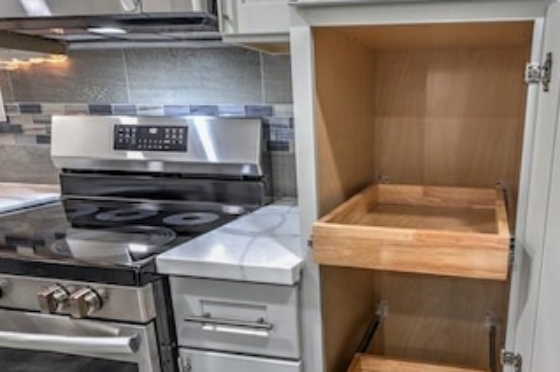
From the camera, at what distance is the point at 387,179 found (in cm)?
152

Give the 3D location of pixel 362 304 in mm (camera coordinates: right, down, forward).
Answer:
(259, 370, 1470)

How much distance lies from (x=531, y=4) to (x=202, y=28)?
0.91m

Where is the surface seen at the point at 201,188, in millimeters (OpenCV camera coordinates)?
(-252, 19, 1726)

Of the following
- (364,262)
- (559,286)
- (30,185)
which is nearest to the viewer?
(559,286)

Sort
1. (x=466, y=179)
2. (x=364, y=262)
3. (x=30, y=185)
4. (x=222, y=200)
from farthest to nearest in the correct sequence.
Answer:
(x=30, y=185), (x=222, y=200), (x=466, y=179), (x=364, y=262)

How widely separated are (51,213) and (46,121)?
51 cm

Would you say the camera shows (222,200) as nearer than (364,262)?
No

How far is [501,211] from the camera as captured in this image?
110 cm

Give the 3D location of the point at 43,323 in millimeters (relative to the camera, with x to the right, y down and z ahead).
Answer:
(-557, 339, 1251)

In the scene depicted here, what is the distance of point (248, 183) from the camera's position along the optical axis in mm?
1663

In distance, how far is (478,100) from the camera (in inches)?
53.4

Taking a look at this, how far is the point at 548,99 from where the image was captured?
87cm

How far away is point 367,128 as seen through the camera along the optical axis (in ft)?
4.78

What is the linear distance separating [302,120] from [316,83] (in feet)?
0.27

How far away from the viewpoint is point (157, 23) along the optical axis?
1478 mm

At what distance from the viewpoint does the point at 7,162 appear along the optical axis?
7.37ft

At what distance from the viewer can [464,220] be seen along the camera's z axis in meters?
1.26

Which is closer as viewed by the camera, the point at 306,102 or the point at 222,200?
the point at 306,102

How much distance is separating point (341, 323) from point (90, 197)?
3.61ft

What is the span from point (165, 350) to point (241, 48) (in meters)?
1.01

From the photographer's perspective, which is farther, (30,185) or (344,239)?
(30,185)

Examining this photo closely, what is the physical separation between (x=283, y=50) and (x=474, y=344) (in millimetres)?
1075
